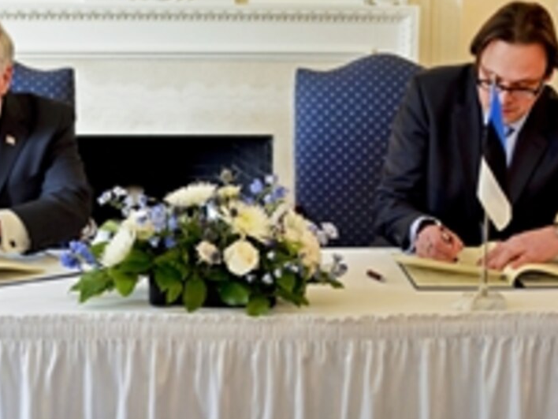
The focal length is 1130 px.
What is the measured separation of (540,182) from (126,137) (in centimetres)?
215

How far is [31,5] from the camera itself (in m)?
4.06

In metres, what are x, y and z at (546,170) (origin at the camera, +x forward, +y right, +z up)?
(2.50, 0.59, 0.09)

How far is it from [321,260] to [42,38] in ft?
8.06

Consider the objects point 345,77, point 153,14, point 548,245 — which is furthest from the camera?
point 153,14

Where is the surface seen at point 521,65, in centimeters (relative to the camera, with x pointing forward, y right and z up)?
(231, 49, 29)

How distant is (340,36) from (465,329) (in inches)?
98.8

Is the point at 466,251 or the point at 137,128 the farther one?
the point at 137,128

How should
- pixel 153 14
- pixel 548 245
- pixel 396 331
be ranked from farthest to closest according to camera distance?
pixel 153 14
pixel 548 245
pixel 396 331

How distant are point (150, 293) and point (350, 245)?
4.86 feet

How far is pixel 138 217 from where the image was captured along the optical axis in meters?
1.83

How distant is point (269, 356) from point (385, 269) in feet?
1.49

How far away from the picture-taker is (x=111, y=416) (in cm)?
179

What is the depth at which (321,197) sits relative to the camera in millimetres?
3206

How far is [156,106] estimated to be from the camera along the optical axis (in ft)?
13.9

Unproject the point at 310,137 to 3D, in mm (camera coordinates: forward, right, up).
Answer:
(3183, 87, 201)

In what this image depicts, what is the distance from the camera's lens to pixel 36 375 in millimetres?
1776

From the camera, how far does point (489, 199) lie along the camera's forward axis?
1.97 metres

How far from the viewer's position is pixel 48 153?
2529mm

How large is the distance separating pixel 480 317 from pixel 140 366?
556 mm

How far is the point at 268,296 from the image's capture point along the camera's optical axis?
184cm

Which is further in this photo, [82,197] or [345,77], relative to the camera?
[345,77]

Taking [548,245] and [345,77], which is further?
[345,77]
